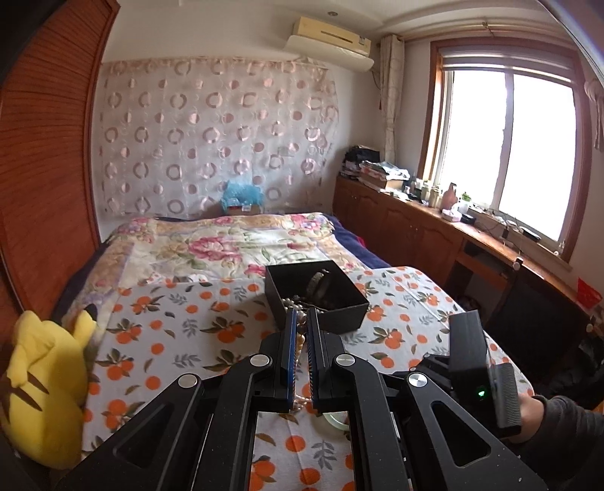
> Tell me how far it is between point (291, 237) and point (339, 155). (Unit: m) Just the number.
1.37
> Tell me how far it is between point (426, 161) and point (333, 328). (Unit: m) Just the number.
2.01
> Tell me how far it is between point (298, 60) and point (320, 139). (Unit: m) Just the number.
0.85
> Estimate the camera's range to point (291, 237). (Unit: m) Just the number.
1.33
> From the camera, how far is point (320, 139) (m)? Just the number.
2.05
